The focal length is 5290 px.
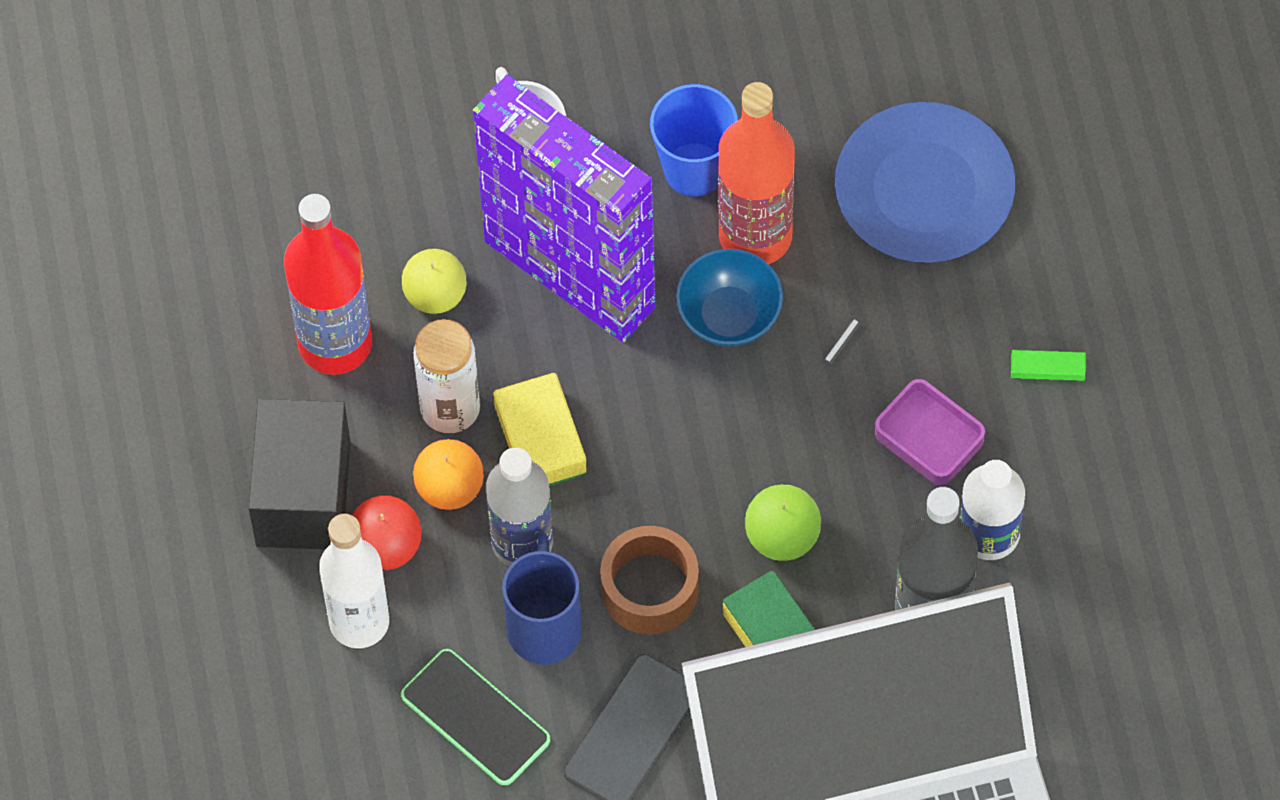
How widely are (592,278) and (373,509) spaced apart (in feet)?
1.064

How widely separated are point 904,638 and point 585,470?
42.1 centimetres

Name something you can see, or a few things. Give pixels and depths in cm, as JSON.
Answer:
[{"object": "bottle", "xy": [993, 508], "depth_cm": 521.9}, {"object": "mug", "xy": [542, 606], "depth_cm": 529.8}]

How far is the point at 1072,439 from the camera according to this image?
17.623ft

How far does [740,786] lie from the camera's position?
16.936ft

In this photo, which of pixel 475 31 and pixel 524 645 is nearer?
pixel 524 645

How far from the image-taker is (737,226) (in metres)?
5.387

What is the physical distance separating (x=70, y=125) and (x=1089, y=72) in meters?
1.068

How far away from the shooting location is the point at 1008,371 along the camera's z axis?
540.4 cm

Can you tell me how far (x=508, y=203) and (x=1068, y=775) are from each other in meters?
0.804

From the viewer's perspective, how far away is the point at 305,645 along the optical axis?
17.350 ft

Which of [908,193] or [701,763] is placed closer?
[701,763]

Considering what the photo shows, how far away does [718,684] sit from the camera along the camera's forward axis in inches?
200.76

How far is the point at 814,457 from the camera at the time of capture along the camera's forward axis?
5367 millimetres

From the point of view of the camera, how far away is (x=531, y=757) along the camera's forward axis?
17.146 feet

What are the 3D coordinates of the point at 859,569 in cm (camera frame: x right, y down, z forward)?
(22.0, 17.0, 531.5)

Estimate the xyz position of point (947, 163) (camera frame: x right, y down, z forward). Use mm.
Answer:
(319, -246, 5501)
